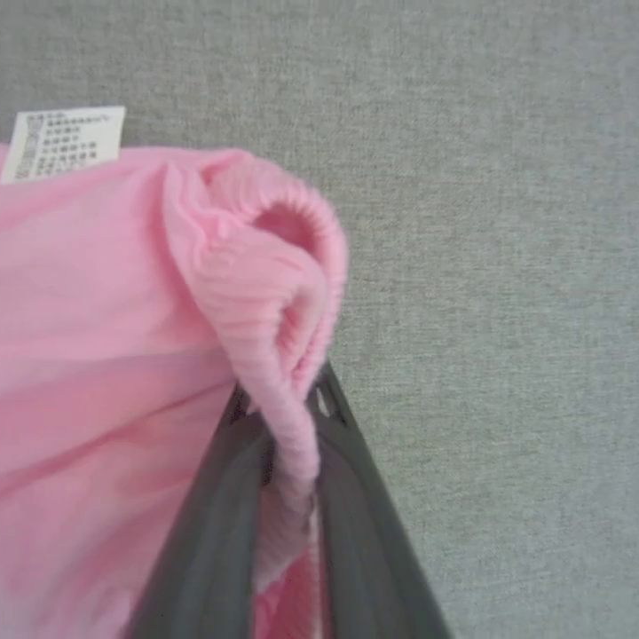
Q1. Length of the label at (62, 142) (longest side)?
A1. I make the label at (62, 142) about 2.8 cm.

